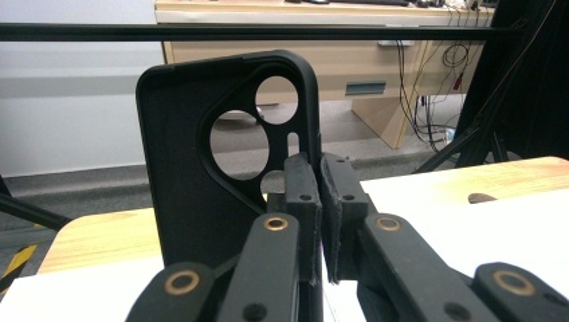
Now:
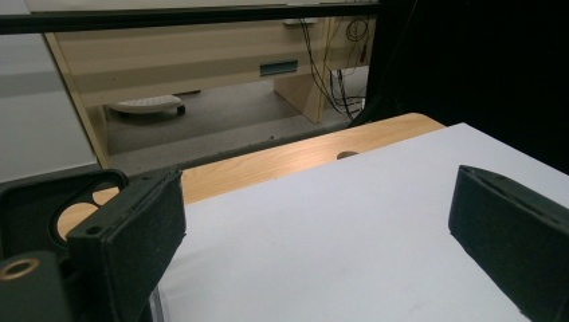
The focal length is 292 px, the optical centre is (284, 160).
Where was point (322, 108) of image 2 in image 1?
[403, 133]
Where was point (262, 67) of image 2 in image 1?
[348, 86]
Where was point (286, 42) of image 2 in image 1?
[377, 63]
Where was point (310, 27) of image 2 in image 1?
[406, 50]
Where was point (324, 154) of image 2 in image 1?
[450, 194]
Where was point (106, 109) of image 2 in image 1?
hidden
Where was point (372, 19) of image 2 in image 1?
[474, 45]
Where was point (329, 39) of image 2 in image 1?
[423, 63]
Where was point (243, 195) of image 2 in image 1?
hidden
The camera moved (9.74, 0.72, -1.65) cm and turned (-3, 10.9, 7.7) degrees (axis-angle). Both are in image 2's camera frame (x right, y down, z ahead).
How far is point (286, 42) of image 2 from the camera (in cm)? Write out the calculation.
Match in image 1: (377, 63)
Lens distortion: small
Without the rotation = (377, 63) rotated by (3, -10.9, -7.7) degrees = (306, 42)
Parallax in x = 306 − 286 = 20 px
Pixels from centre = 306 − 284 = 22 px
Depth = (focal length × move right − pixels from centre × move ahead) ÷ parallax = (292 × 9.74 − 22 × (-1.65)) ÷ 20 = (2844.08 − (-36.3)) ÷ 20 = 2880.38 ÷ 20 = 144.0 cm
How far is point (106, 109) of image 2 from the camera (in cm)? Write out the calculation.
Match in image 1: hidden, so can't triangulate
Depth ≈ 182.8 cm
